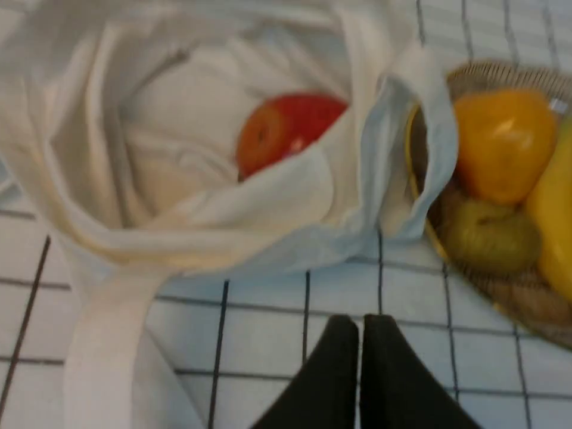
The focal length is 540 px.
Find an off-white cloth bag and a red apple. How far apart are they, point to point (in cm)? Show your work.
Off-white cloth bag: pixel (124, 84), depth ≈ 31.1 cm
Red apple: pixel (289, 123), depth ≈ 28.8 cm
Gap in the image plane ≈ 10.1 cm
Depth gap = 31.1 - 28.8 = 2.3 cm
Straight-line distance = √(gap in the image plane² + depth gap²) = √(10.1² + 2.3²) = 10.4 cm
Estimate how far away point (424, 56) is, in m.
0.250
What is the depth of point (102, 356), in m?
0.183
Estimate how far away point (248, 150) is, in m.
0.299
